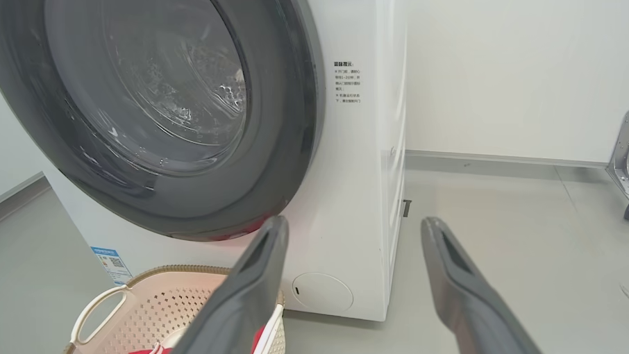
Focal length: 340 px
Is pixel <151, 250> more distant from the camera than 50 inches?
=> no
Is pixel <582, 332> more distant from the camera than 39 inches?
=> no
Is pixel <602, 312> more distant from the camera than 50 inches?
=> no
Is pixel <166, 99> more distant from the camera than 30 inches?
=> no
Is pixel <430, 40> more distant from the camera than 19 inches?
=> yes
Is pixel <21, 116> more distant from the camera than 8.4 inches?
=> yes
